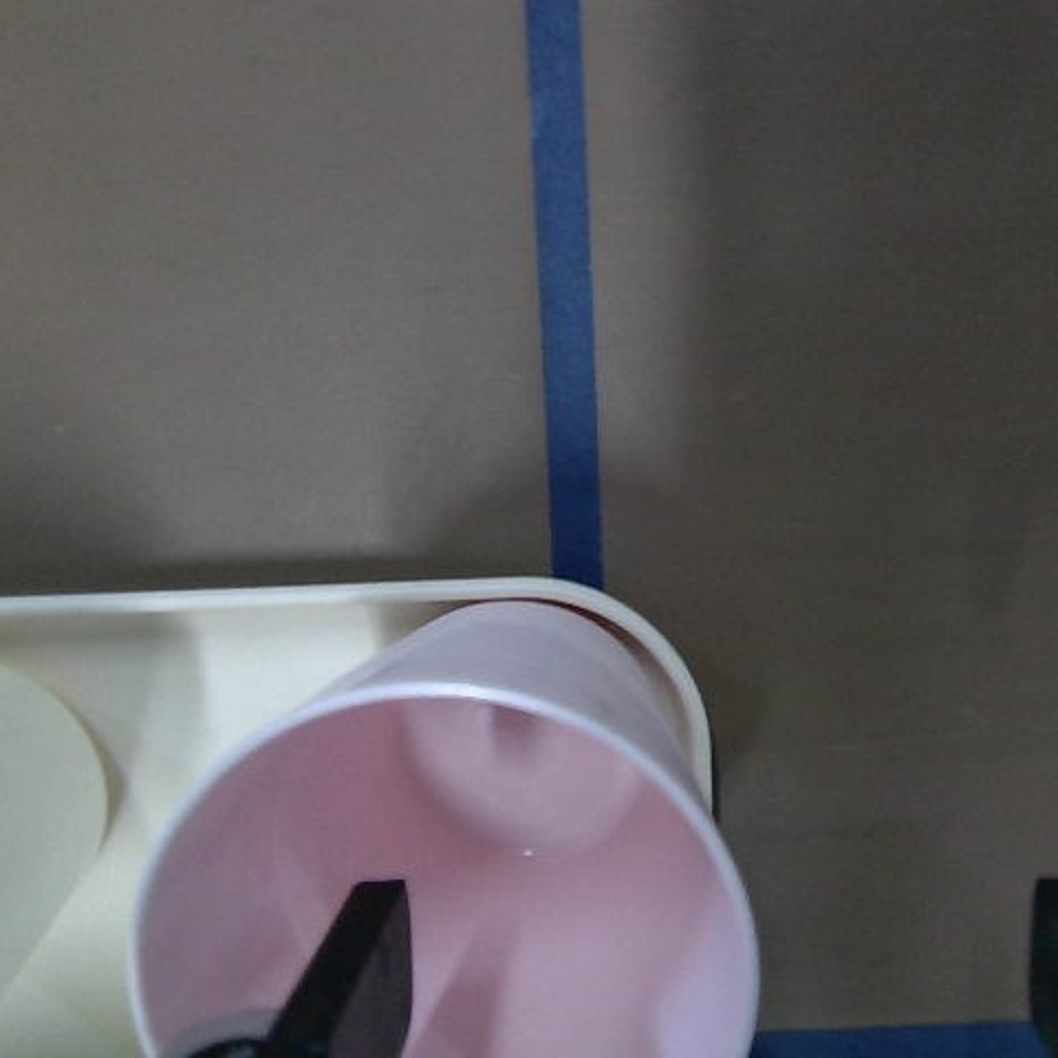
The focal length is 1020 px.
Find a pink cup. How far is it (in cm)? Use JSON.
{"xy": [497, 765], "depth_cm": 20.7}
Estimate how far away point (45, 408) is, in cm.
19.4
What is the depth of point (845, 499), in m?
0.20
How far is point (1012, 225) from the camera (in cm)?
19.2
